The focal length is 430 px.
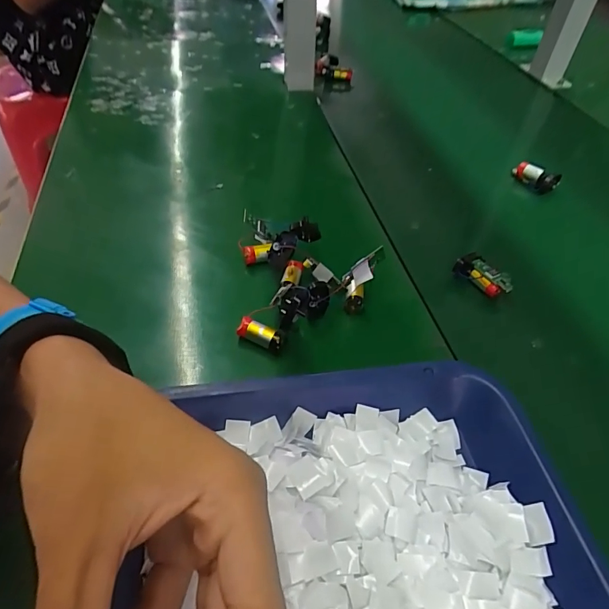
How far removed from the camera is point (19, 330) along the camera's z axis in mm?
189

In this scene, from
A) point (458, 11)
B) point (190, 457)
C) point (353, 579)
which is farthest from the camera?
point (458, 11)

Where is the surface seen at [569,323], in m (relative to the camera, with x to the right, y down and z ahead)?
(0.396, 0.029, 0.640)

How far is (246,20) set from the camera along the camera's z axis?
2.874 ft

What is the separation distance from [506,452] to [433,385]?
0.431 ft

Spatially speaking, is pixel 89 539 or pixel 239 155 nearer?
pixel 89 539

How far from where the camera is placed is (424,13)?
102.5 centimetres

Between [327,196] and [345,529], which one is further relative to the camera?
[327,196]

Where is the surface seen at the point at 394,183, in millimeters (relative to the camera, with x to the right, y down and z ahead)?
(166, -223, 789)

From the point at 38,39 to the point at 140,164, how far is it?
0.86m

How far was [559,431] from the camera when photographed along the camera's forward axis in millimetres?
677

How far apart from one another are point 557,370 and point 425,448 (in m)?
0.51

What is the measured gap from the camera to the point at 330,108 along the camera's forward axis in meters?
0.67

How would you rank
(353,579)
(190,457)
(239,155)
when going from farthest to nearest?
(239,155) > (353,579) > (190,457)

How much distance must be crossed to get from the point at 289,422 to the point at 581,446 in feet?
2.01

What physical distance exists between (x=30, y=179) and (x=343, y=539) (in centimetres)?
149.2

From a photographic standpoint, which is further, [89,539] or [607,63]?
[607,63]

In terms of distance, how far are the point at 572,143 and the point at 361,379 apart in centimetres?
63.6

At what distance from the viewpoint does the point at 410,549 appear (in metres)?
0.23

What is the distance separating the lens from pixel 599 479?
656 millimetres

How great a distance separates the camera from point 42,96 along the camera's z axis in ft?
3.81

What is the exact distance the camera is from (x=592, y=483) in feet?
2.17

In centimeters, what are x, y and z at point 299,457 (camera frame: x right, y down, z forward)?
(-0.3, 8.8, 24.5)
